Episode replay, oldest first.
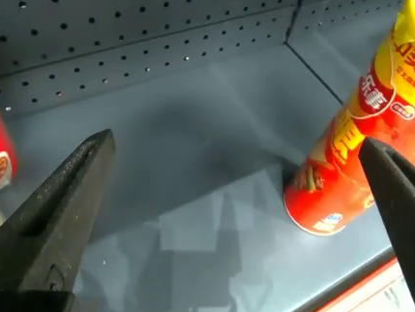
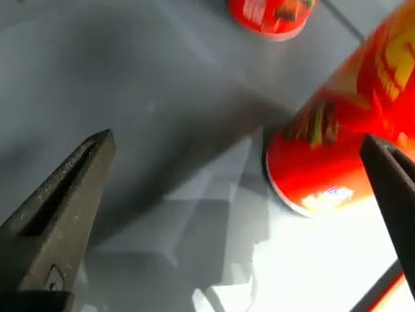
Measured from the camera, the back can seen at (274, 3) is twenty-two centimetres away.
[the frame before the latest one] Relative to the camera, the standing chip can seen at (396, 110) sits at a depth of seventeen centimetres.
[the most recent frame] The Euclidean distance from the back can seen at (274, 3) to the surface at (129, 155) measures fifteen centimetres.
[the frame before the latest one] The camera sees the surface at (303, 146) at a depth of thirty-six centimetres.
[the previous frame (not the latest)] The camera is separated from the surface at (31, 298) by six centimetres.
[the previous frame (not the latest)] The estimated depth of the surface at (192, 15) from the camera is thirty-four centimetres.
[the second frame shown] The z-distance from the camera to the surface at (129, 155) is twenty-one centimetres.
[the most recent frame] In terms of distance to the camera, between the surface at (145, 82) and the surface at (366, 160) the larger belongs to the surface at (145, 82).
